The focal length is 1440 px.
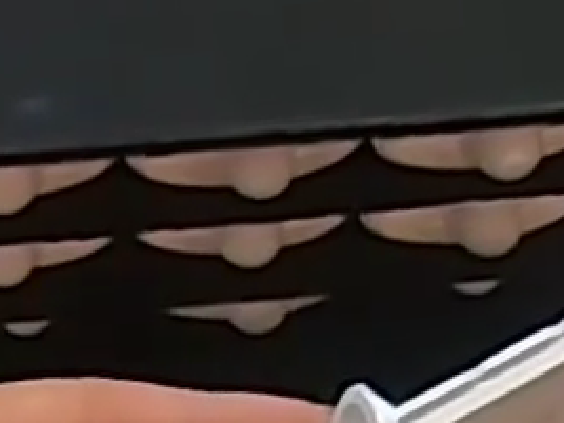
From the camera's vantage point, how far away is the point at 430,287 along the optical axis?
381mm

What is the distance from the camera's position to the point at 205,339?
0.378 meters

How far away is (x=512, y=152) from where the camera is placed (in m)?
0.345

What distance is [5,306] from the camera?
36.7 cm

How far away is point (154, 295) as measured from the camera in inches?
14.87

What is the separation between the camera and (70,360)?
0.374 meters

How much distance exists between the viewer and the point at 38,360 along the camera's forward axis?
0.372 metres

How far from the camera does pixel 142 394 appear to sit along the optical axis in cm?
26.3

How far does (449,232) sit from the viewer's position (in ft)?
1.217
